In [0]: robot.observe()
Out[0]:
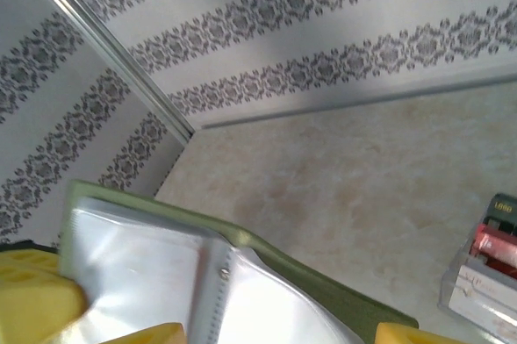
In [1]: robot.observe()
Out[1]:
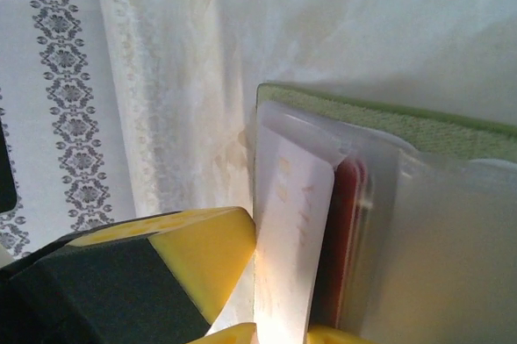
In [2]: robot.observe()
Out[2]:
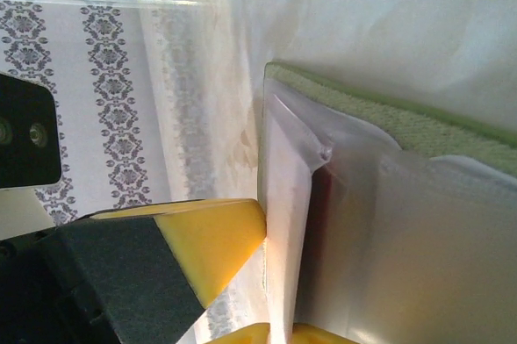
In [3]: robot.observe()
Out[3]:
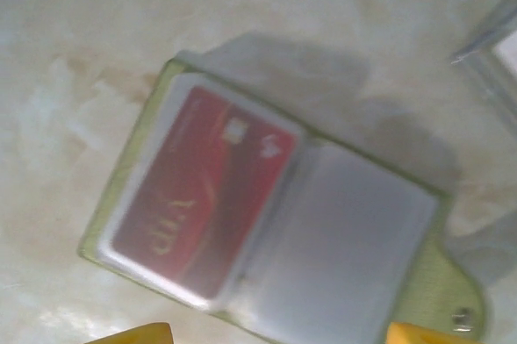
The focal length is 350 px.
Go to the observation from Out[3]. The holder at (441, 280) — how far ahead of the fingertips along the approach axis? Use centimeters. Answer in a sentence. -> The along-axis distance from the fingertips to the holder at (441, 280) works out to 7.4 cm.
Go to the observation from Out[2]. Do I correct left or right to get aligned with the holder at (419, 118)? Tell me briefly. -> Measured against the claw, the holder at (419, 118) lies right.
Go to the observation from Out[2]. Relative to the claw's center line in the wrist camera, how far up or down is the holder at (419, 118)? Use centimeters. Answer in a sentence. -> In the end effector's frame, the holder at (419, 118)'s up/down displacement from the approach line is 5.9 cm up.
